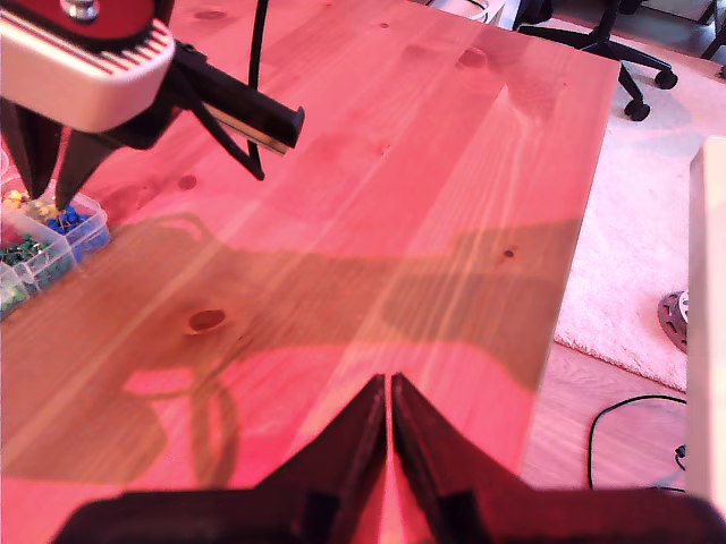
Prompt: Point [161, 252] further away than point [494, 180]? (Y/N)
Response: N

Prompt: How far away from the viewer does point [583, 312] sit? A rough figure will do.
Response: 1135 millimeters

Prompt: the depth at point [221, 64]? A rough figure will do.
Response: 397 millimeters

